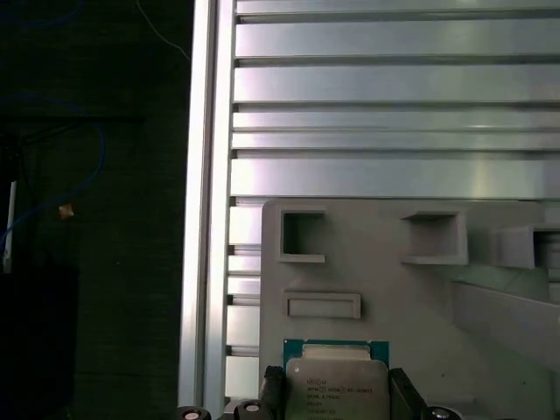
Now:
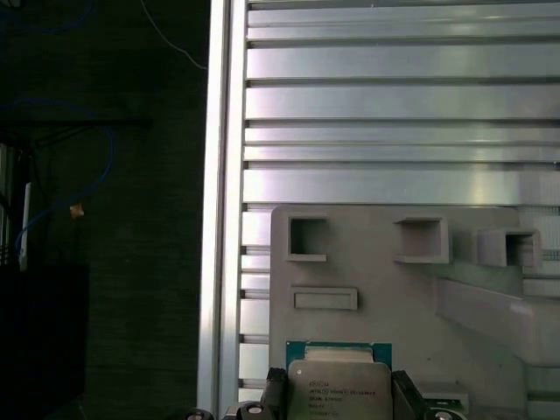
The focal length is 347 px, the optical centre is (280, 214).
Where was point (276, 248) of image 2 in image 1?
[268, 246]
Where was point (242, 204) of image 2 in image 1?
[230, 197]
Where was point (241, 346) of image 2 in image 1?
[227, 358]
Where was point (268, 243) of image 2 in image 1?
[258, 242]
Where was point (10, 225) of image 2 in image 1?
out of view
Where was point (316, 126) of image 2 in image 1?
[313, 110]
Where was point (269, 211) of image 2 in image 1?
[259, 205]
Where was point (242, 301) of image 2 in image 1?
[229, 308]
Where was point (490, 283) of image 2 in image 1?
[511, 287]
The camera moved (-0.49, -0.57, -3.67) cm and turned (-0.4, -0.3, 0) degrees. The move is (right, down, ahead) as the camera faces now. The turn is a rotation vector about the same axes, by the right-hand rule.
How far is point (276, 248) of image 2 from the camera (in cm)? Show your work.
Same point in image 1: (268, 246)
Lens distortion: small
With the camera's turn undone = (268, 246) rotated by (0.4, 0.3, 0) degrees = (270, 244)
Parallax in x = 270 - 276 = -6 px, too small to triangulate
Depth by eye: about 30.7 cm
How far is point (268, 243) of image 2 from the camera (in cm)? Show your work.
Same point in image 1: (258, 242)
Lens distortion: small
With the camera's turn undone = (258, 242) rotated by (0.4, 0.3, 0) degrees = (260, 240)
Parallax in x = 260 - 268 = -8 px, too small to triangulate
Depth by eye: about 31.4 cm
